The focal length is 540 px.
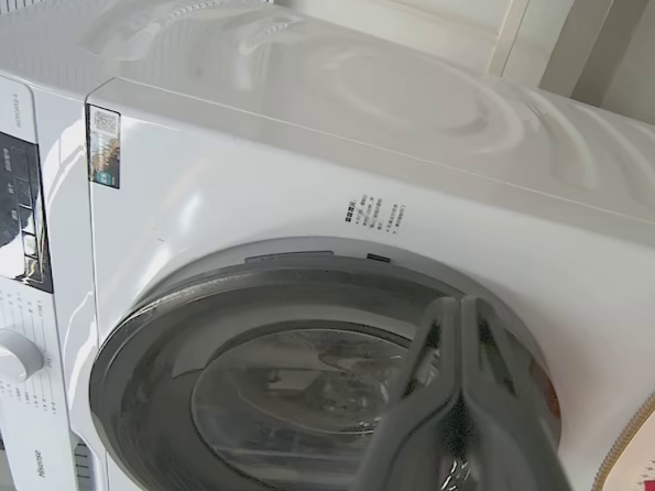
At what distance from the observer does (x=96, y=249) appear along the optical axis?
0.516 m

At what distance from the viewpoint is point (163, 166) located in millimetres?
458

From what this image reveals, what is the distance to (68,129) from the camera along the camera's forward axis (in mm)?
456

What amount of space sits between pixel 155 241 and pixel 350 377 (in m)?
0.246

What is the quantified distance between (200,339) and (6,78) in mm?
254

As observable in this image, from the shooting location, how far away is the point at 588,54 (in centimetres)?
103.6

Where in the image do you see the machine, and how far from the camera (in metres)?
(510, 160), 0.490 metres

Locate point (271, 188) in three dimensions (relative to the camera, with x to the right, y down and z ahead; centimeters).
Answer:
(-4.4, -4.6, 45.1)

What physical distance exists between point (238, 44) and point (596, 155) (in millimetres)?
404

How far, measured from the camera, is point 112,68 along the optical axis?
0.490 meters

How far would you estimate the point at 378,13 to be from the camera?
117.4cm

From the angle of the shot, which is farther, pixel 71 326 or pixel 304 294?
pixel 71 326

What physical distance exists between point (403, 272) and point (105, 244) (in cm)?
26.1

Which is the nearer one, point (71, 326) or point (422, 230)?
point (422, 230)

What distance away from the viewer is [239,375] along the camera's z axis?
570mm

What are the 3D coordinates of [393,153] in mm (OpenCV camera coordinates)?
(56, -78, 458)

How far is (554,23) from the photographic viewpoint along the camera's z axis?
111.9cm
